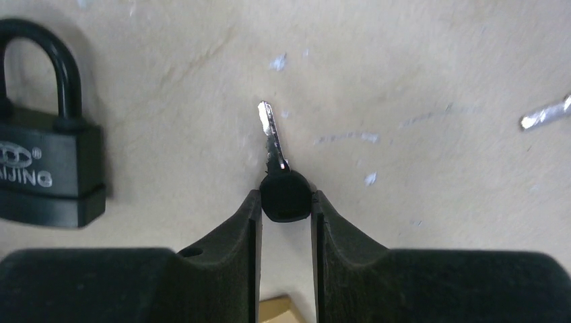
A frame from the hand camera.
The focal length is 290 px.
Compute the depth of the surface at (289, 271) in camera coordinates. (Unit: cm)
Roughly 17.4 centimeters from the viewpoint.
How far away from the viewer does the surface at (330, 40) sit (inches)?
The surface at (330, 40) sits about 4.8 inches away.
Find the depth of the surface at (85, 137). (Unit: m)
About 0.130 meters from the camera.
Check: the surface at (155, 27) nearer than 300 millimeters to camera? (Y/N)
Y.
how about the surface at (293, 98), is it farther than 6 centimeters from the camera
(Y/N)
Y.
